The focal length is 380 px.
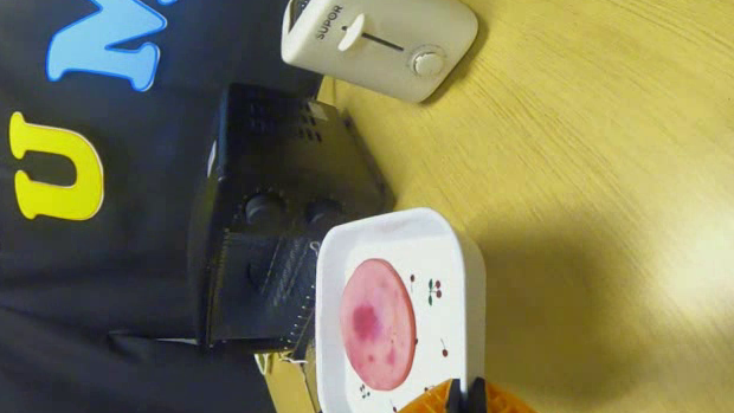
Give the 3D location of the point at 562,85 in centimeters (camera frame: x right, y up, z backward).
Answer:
(14.9, 11.5, -26.3)

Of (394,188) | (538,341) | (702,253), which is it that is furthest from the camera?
(394,188)

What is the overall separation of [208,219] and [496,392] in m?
0.320

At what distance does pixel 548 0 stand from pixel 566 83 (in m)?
0.127

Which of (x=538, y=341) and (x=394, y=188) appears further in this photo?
(x=394, y=188)

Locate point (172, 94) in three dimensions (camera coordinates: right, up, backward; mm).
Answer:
(-418, 258, -671)

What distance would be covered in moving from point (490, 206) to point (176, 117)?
2.253 ft

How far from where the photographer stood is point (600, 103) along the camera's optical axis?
228 millimetres

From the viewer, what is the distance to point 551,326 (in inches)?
8.70

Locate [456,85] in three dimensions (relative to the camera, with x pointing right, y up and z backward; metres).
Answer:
(0.088, 0.149, -0.383)

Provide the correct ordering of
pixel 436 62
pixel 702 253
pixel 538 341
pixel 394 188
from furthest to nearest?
pixel 394 188 > pixel 436 62 > pixel 538 341 > pixel 702 253

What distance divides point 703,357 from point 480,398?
0.138 meters

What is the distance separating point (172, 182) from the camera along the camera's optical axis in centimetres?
78.9

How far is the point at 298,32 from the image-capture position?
30.8cm

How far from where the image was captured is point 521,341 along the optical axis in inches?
9.39

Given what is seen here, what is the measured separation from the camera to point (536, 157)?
0.269m

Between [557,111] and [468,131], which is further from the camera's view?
[468,131]

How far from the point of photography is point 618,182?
0.203m

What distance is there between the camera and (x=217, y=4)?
1.901 feet

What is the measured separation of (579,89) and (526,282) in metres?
0.176

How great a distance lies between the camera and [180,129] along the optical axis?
72.4cm

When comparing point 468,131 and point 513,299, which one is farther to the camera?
point 468,131

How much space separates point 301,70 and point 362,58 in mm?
440
